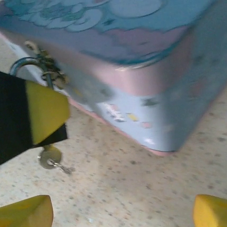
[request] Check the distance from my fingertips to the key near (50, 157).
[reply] 8.6 cm
